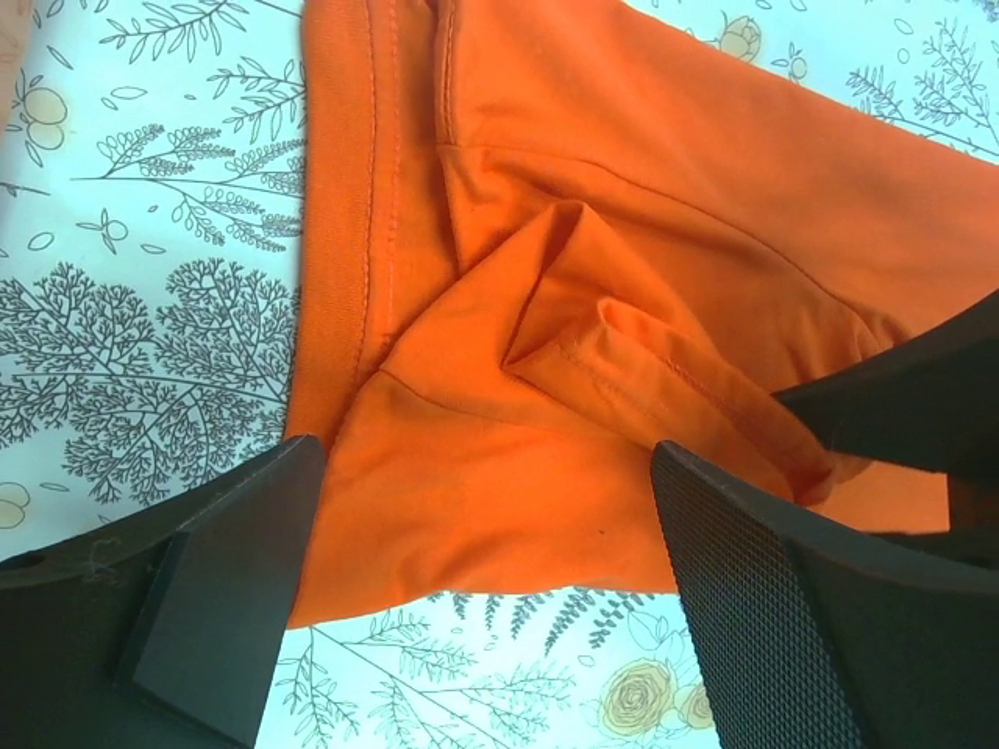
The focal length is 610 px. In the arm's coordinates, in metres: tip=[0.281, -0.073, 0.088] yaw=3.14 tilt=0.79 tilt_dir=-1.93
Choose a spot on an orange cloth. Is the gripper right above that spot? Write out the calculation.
Orange cloth: pixel (590, 233)
Spot straight below the gripper: (426, 411)
Gap right in the image ≈ 0.055 m
Gap up in the image ≈ 0.058 m
Image right, in the arm's axes = (cos(yaw), sin(yaw)) = (cos(3.14), sin(3.14)) = (-1.000, 0.002)
Image up, in the arm's axes = (-sin(yaw), cos(yaw)) = (-0.002, -1.000)
Move = gap right × image right + gap up × image up = 0.055 × (-1.000, 0.002) + 0.058 × (-0.002, -1.000) = (-0.055, -0.058) m
Target = tip + move = (0.281, -0.073) + (-0.055, -0.058) = (0.226, -0.131) m
Distance to move = √((-0.055)² + (-0.058)²) = 0.080 m
Lined up (within 0.02 m)? 0.080 ≥ 0.02, so no
